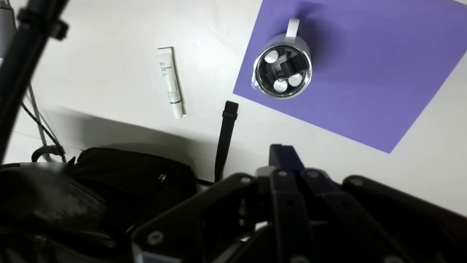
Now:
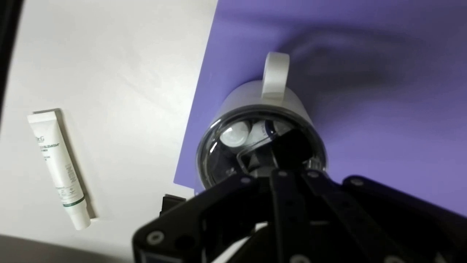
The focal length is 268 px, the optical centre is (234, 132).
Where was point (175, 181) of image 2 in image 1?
[233, 92]
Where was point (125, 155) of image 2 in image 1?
[206, 75]
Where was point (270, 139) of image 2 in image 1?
[287, 59]
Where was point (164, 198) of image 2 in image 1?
[226, 102]
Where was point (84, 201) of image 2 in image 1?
[180, 102]
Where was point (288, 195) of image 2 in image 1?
on the gripper
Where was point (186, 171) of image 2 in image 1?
[241, 85]
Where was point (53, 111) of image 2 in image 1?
[170, 48]
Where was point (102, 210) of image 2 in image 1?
[189, 110]
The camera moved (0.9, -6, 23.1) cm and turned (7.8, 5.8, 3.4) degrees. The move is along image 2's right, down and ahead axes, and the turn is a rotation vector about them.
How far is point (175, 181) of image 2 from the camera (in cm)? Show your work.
In image 1: (233, 92)
Lens distortion: small
With the camera's turn undone = (233, 92) rotated by (-7.8, -5.8, -3.4) degrees = (205, 130)
Parallax in y = 130 - 181 = -51 px
Pixels from centre = 130 - 132 = -2 px
Depth = (focal length × move down - pixels from centre × move ahead) / parallax = (268 × (-6) - (-2) × 23.1) / (-51) = (-1608 - (-46.2)) / (-51) = -1561.8 / (-51) = 30.6 cm
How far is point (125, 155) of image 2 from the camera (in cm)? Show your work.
In image 1: (206, 75)
Lens distortion: small
With the camera's turn undone = (206, 75) rotated by (-7.8, -5.8, -3.4) degrees = (177, 114)
Parallax in x = 177 - 125 = 52 px
Pixels from centre = 177 - 234 = -57 px
Depth = (focal length × move right - pixels from centre × move ahead) / parallax = (268 × 0.9 - (-57) × 23.1) / 52 = (241.2 - (-1316.7)) / 52 = 1557.9 / 52 = 30.0 cm
